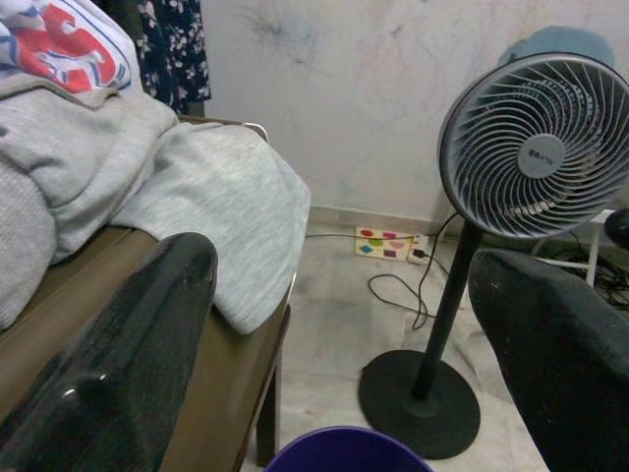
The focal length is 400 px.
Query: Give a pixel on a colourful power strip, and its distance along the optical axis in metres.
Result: x=385, y=245, 1.529 m
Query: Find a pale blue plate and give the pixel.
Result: not visible
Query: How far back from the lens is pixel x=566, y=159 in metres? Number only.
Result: 0.558
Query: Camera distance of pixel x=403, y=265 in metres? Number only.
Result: 1.438
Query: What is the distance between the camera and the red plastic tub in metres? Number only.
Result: red plastic tub not visible
